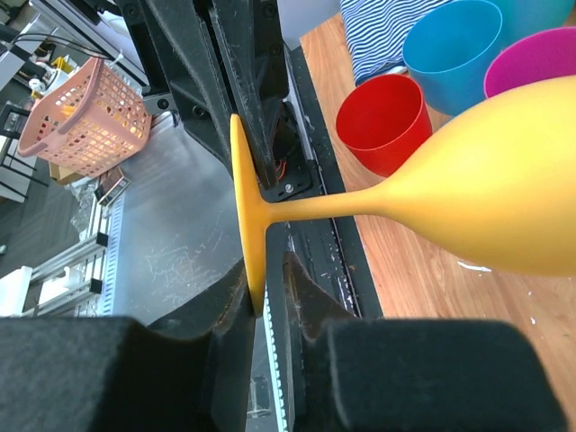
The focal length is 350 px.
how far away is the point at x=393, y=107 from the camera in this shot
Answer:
35.6 cm
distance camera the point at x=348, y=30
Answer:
62.6 cm
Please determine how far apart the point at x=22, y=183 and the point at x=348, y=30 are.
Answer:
337.9 cm
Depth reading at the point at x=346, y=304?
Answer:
43.5 cm
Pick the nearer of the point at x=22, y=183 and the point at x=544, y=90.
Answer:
The point at x=544, y=90
